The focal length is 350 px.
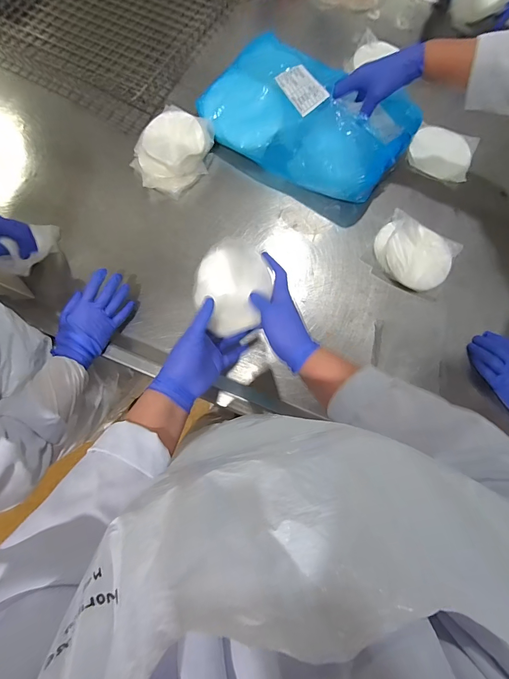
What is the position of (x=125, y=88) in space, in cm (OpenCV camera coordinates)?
(-28.4, -55.2, 76.5)

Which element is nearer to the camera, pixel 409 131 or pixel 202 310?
pixel 202 310

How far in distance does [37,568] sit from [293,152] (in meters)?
0.71

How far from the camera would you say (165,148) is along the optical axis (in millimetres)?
672

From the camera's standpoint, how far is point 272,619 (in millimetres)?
134

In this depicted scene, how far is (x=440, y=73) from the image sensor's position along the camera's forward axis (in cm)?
57.8

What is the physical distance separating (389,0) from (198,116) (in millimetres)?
577

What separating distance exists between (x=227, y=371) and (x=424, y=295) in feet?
1.30

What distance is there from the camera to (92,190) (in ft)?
2.37

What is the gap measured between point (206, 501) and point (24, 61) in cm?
103.7

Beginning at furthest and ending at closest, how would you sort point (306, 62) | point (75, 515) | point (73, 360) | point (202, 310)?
1. point (306, 62)
2. point (73, 360)
3. point (202, 310)
4. point (75, 515)

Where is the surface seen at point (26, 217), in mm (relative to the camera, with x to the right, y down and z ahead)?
(-450, -241, 688)

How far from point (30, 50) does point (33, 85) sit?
84 millimetres

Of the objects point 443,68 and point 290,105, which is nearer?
point 443,68

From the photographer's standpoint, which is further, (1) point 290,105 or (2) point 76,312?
(1) point 290,105

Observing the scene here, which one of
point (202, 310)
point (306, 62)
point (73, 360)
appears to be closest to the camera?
point (202, 310)

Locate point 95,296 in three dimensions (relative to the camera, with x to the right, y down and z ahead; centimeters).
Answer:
(-26.9, -7.3, 59.0)

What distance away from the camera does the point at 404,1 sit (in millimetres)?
819

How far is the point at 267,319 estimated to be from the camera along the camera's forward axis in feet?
1.58

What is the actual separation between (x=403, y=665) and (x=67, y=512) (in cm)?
31.0

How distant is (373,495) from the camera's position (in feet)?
0.63

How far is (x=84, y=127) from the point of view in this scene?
0.75m

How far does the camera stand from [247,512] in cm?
18.7
